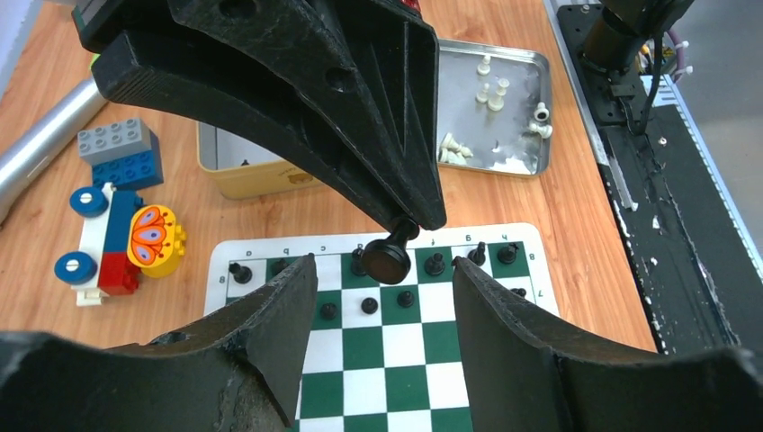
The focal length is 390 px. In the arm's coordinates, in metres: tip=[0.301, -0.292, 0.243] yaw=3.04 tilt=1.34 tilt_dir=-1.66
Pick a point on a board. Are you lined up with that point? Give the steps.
Board: pixel (382, 373)
Going straight down, the gripper lands at: (384, 265)
Offset right in the picture ≈ -0.014 m
Offset up in the picture ≈ -0.024 m
Picture right, in the arm's axes = (cos(yaw), sin(yaw)) = (cos(3.04), sin(3.04)) = (-0.995, 0.101)
Picture up, in the arm's axes = (-sin(yaw), cos(yaw)) = (-0.101, -0.995)
Move = offset right × picture right + offset up × picture up = -0.014 × (-0.995, 0.101) + (-0.024) × (-0.101, -0.995) = (0.016, 0.022) m
Goal = tip + move = (0.301, -0.292) + (0.016, 0.022) = (0.317, -0.270) m
Length of the move = √(0.016² + 0.022²) = 0.027 m
Lined up (within 0.02 m)? 0.027 ≥ 0.02, so no
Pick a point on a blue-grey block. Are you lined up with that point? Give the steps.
Blue-grey block: pixel (118, 139)
Going straight down, the gripper lands at: (384, 265)
Offset right in the picture ≈ -0.287 m
Offset up in the picture ≈ 0.194 m
Picture right, in the arm's axes = (cos(yaw), sin(yaw)) = (cos(3.04), sin(3.04)) = (-0.995, 0.101)
Picture up, in the arm's axes = (-sin(yaw), cos(yaw)) = (-0.101, -0.995)
Move = offset right × picture right + offset up × picture up = -0.287 × (-0.995, 0.101) + 0.194 × (-0.101, -0.995) = (0.266, -0.222) m
Goal = tip + move = (0.301, -0.292) + (0.266, -0.222) = (0.567, -0.514) m
Length of the move = √(0.266² + (-0.222)²) = 0.346 m
Lined up (within 0.02 m)? 0.346 ≥ 0.02, so no
